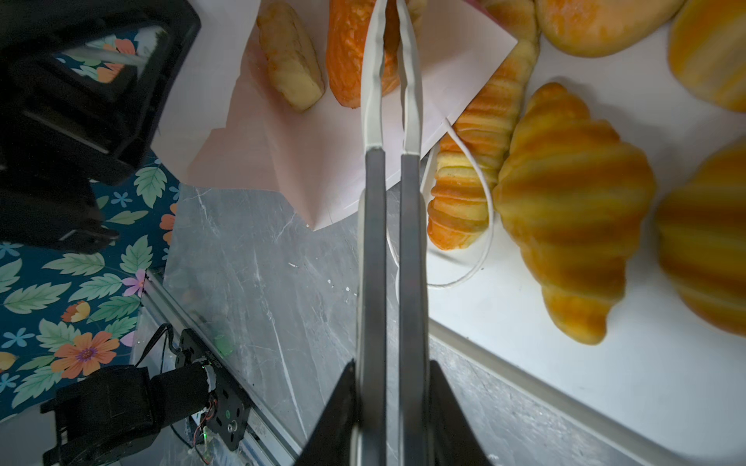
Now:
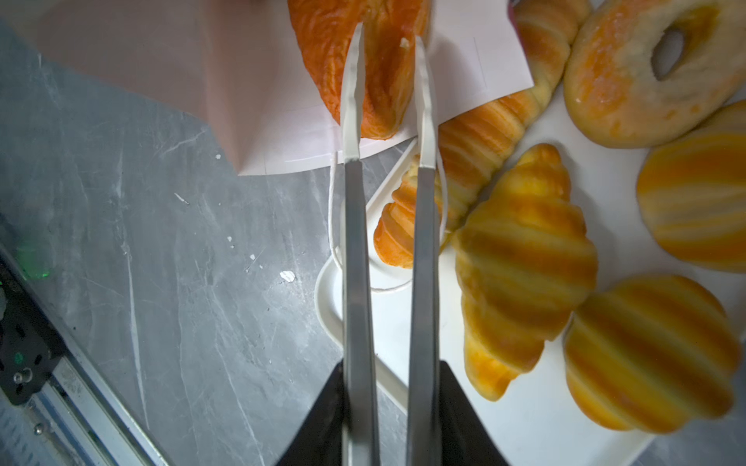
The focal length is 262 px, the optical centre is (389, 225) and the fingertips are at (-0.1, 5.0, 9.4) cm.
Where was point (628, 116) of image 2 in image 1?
[610, 17]
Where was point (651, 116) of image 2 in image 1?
[634, 2]
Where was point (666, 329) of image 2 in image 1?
out of view
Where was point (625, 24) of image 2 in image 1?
out of view
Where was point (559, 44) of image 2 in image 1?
[521, 4]
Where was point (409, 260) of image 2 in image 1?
[461, 238]
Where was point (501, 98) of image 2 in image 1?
[494, 72]
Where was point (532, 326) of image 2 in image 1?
[590, 244]
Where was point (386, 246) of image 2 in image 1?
[438, 234]
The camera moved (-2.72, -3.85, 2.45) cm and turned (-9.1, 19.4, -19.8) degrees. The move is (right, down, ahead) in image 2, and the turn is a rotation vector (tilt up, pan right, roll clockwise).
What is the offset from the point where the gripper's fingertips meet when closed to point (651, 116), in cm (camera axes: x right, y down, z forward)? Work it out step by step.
Same point in image 1: (634, 2)
Lens distortion: small
Without the rotation = (634, 2) rotated by (9.1, -19.4, 19.8) degrees = (574, 66)
Disparity in x = 574 - 651 = -77 px
Pixels from centre = 574 - 389 = 185 px
Depth = (focal length × move right - pixels from centre × move ahead) / disparity = (262 × (-2.72) - 185 × 2.45) / (-77) = (-712.64 - 453.25) / (-77) = -1165.89 / (-77) = 15.1 cm
Right of the camera ≈ 15.1 cm
Down from the camera ≈ -6.0 cm
From the fingertips = (right, down, depth) - fingertips = (15.1, -6.0, 15.1) - (-0.1, 5.0, 9.4) = (15.2, -11.0, 5.7) cm
Would closing now pinch that exact spot? no
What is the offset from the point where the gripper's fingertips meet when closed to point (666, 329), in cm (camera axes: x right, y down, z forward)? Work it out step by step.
Same point in image 1: out of view, so can't triangulate
Estimated depth ≈ 12.9 cm
Right of the camera ≈ 13.6 cm
Down from the camera ≈ 4.9 cm
From the fingertips = (right, down, depth) - fingertips = (13.6, 4.9, 12.9) - (-0.1, 5.0, 9.4) = (13.7, -0.1, 3.5) cm
Would closing now pinch that exact spot? no
